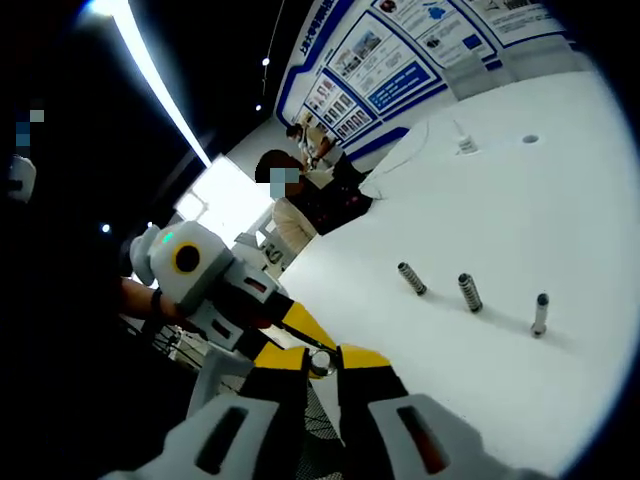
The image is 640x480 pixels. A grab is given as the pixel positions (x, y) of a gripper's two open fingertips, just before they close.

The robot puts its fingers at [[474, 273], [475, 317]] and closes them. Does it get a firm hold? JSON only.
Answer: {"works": true}

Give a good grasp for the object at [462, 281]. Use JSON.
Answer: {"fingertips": [[456, 303], [486, 285]]}

